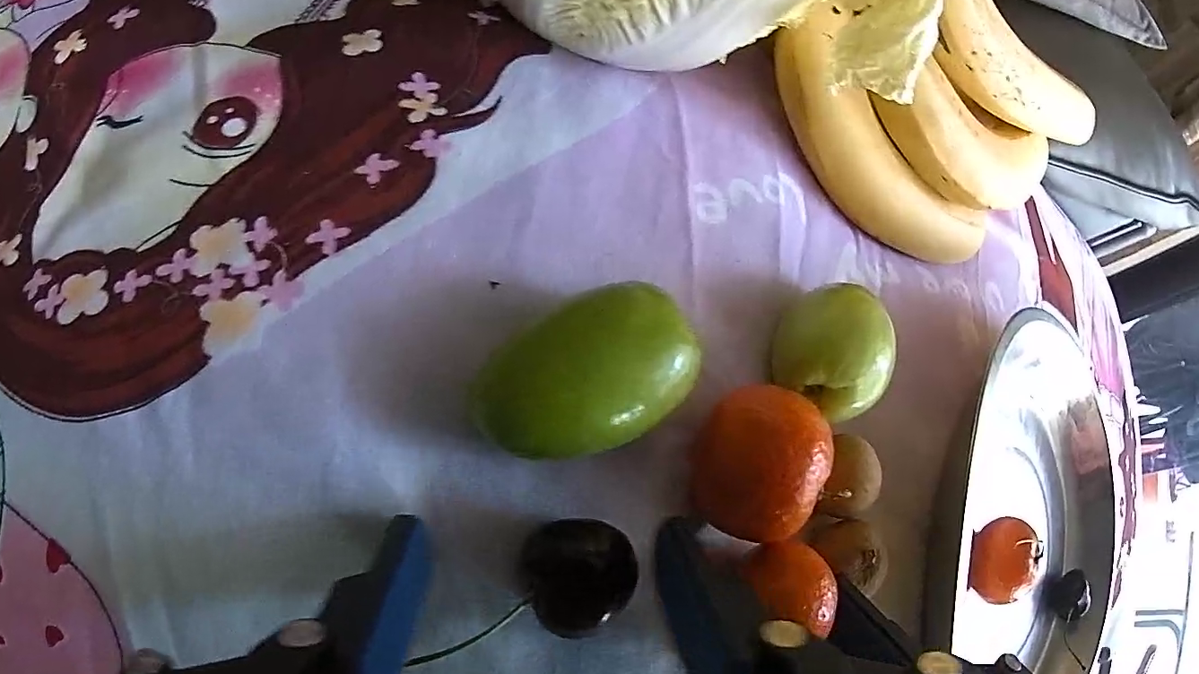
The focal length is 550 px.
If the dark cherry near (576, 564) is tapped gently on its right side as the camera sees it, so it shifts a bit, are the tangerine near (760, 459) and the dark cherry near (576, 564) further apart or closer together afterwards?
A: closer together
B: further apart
B
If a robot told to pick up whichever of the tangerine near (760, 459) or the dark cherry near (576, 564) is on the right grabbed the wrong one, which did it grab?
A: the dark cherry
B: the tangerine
A
